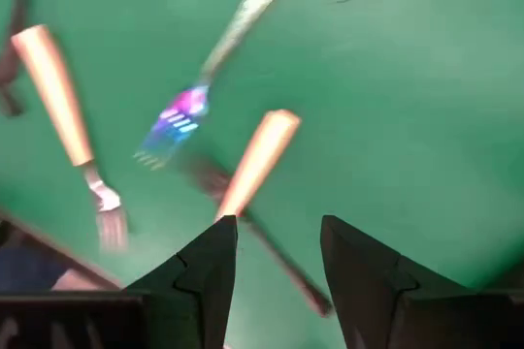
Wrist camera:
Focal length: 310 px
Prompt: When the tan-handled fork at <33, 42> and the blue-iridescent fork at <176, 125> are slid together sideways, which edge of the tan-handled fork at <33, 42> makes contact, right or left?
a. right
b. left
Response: a

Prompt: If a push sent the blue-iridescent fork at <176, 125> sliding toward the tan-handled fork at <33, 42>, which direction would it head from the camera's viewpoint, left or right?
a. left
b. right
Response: a

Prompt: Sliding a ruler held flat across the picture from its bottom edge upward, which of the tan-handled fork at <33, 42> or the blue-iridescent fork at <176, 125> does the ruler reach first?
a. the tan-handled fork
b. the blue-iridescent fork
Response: b

